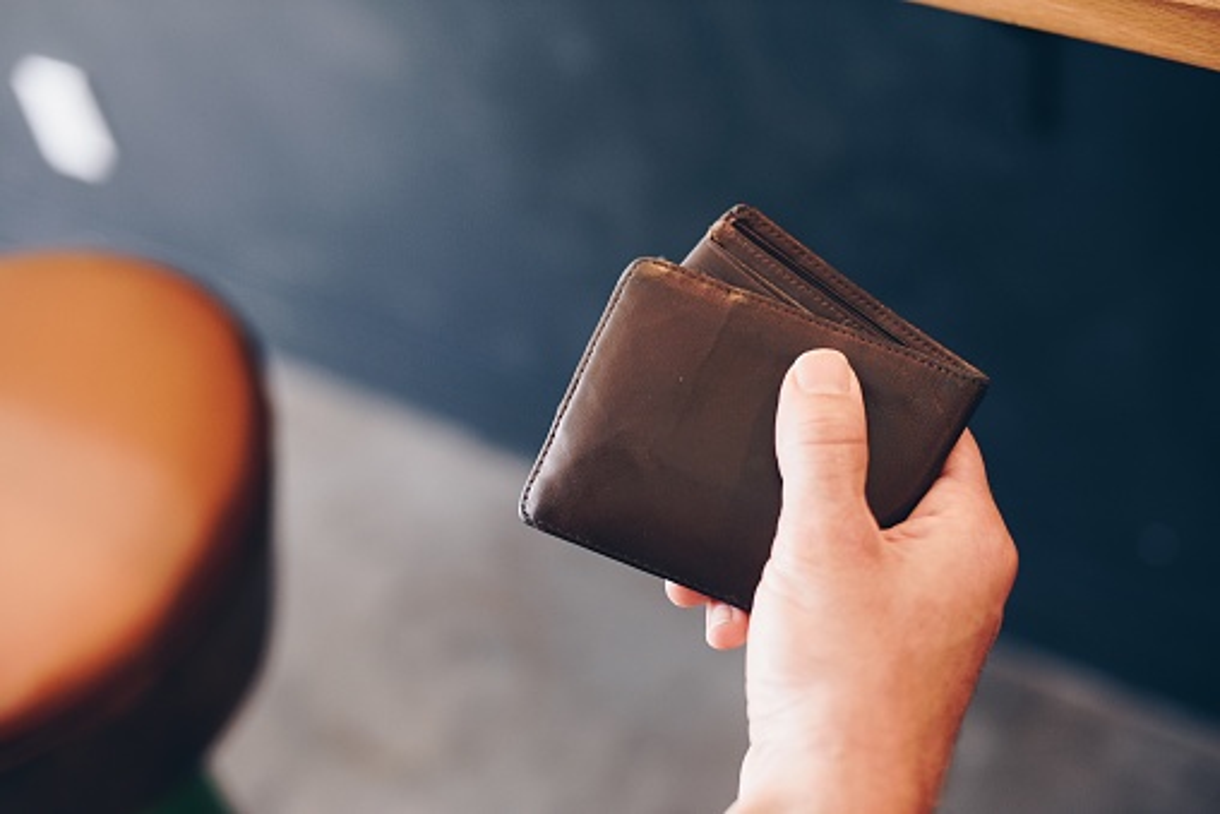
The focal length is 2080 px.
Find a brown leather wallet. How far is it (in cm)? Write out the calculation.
Location: (719, 399)
Endpoints: (522, 505), (911, 327)
Span in the image = √((911 − 522)² + (505 − 327)²) = 428 px
Actual span ≈ 13.2 cm
Depth = focal length × actual span ÷ span in the image = 2080 × 13.2 ÷ 428 = 64.1 cm
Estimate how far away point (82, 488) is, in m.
0.746
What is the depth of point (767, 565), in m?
0.642
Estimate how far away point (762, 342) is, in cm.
63.4
